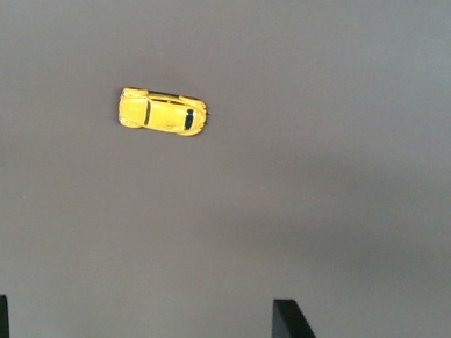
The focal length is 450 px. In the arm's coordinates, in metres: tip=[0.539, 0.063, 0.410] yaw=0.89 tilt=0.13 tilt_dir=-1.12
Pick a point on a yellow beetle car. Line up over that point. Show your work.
Yellow beetle car: pixel (166, 113)
Spot straight below the gripper: (178, 120)
Offset right in the image ≈ -0.014 m
Offset up in the image ≈ 0.009 m
Image right, in the arm's axes = (cos(yaw), sin(yaw)) = (cos(0.89), sin(0.89)) = (0.629, 0.777)
Image up, in the arm's axes = (-sin(yaw), cos(yaw)) = (-0.777, 0.629)
Move = offset right × image right + offset up × image up = -0.014 × (0.629, 0.777) + 0.009 × (-0.777, 0.629) = (-0.016, -0.005) m
Target = tip + move = (0.539, 0.063) + (-0.016, -0.005) = (0.523, 0.058) m
Distance to move = √((-0.016)² + (-0.005)²) = 0.017 m
Lined up before the move (within 0.02 m)? 0.017 < 0.02, so yes
